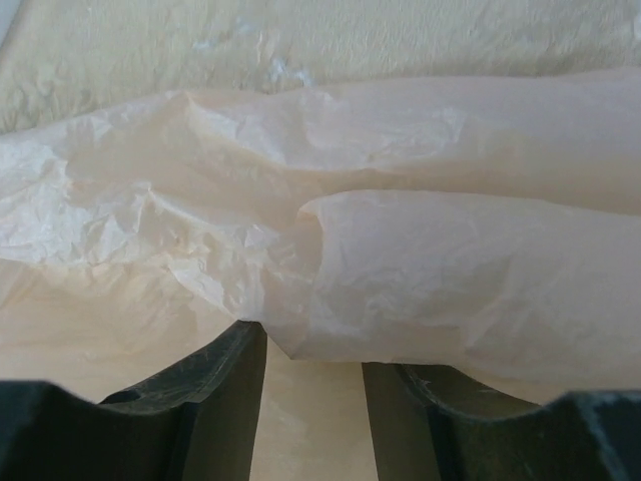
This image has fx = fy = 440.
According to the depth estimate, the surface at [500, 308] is 4.2 in from the camera.
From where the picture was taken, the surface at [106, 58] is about 6.7 in away.
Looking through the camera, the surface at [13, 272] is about 7.0 in away.
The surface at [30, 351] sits 6.9 in from the camera.
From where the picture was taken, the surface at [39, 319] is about 6.9 in away.
